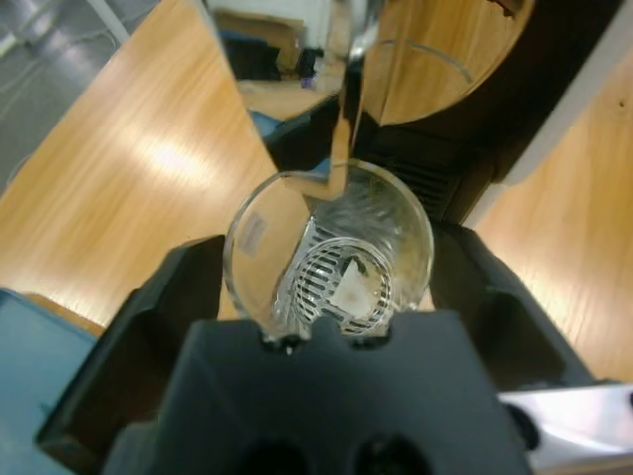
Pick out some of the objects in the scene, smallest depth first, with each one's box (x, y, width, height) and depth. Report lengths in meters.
- black coffee machine: [38, 0, 595, 475]; 0.046 m
- blue plastic tray: [0, 288, 95, 187]; 0.224 m

